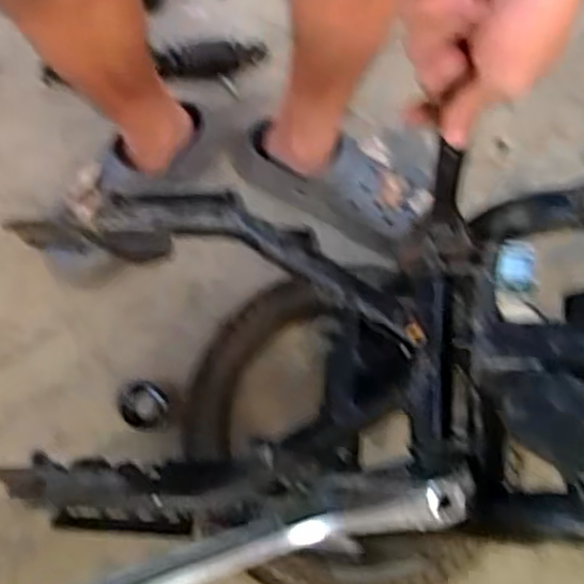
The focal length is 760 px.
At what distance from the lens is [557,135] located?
0.947 meters

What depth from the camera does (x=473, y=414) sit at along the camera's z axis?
1.553 ft

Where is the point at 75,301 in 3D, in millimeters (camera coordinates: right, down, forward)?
(-259, 11, 913)

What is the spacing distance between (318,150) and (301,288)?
0.517 feet

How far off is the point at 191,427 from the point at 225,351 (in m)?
0.091

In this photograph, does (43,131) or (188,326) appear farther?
(43,131)

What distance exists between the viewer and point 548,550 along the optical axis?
83.8 cm

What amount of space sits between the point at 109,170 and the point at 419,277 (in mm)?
487

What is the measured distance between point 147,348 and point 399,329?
46.9cm

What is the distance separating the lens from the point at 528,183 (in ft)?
3.125

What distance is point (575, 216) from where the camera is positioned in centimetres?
47.4

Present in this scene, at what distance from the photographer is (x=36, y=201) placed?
963mm

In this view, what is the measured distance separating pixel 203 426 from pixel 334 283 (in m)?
0.363

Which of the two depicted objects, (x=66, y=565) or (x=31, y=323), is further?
(x=31, y=323)

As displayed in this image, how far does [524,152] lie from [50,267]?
60.5 centimetres

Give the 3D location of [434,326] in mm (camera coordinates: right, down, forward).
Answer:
(96, 23, 507)

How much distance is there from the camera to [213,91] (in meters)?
0.972

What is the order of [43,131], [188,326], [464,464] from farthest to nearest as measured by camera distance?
[43,131] → [188,326] → [464,464]

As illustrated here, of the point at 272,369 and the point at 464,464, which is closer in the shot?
the point at 464,464

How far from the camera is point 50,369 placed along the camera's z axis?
0.896 m

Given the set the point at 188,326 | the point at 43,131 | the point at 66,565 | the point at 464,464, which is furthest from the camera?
the point at 43,131

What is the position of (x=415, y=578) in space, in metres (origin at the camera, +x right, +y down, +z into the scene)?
(0.127, 0.293, 0.770)

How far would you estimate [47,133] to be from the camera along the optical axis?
1.008 m
